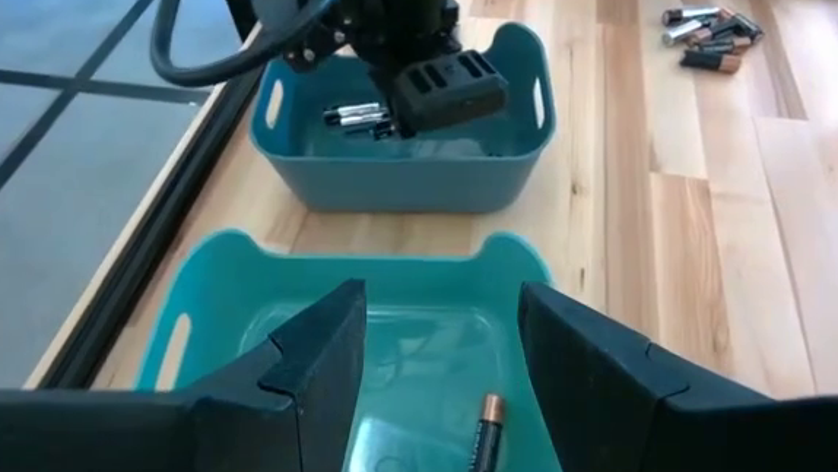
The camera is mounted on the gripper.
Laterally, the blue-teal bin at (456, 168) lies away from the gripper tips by 0.9 inches right.
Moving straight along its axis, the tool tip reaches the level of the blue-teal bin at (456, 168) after 7.8 inches.
